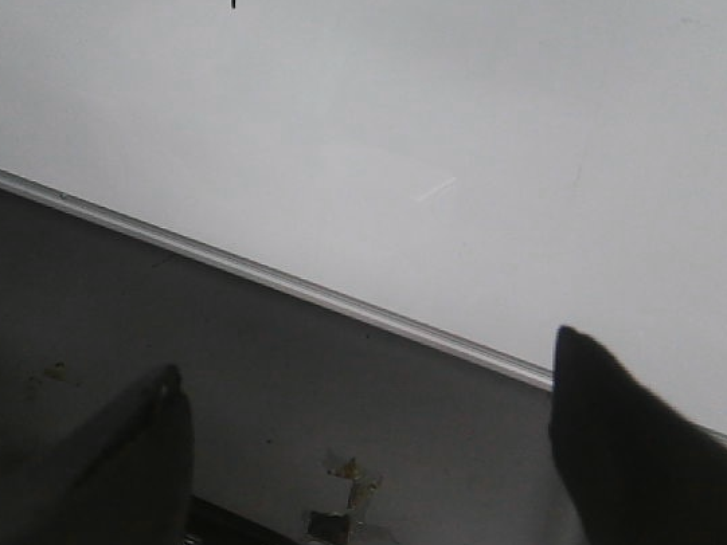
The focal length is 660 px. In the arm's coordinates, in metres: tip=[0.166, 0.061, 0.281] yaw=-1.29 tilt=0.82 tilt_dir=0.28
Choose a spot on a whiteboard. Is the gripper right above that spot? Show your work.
Whiteboard: pixel (503, 130)
Going straight down, the gripper lands at: (385, 541)
Offset right in the image ≈ 0.074 m
Offset up in the image ≈ 0.192 m
Image right, in the arm's axes = (cos(yaw), sin(yaw)) = (cos(-1.29), sin(-1.29)) = (0.277, -0.961)
Image up, in the arm's axes = (-sin(yaw), cos(yaw)) = (0.961, 0.277)
Move = offset right × image right + offset up × image up = 0.074 × (0.277, -0.961) + 0.192 × (0.961, 0.277) = (0.205, -0.018) m
New position = tip + move = (0.166, 0.061) + (0.205, -0.018) = (0.371, 0.043) m
Length of the move = √(0.205² + (-0.018)²) = 0.206 m
Lined up (within 0.02 m)? 0.206 ≥ 0.02, so no
